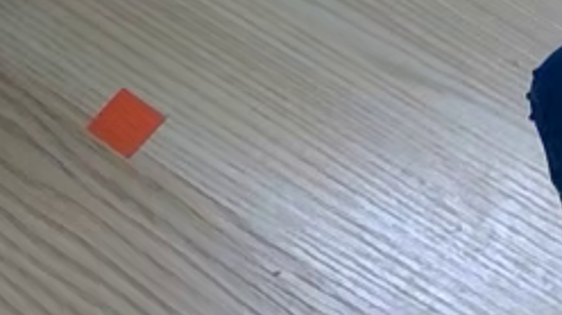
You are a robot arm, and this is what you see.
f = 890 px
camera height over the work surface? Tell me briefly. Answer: The camera is at 0.278 metres.
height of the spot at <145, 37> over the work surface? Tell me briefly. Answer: Its height is 0.000 metres.
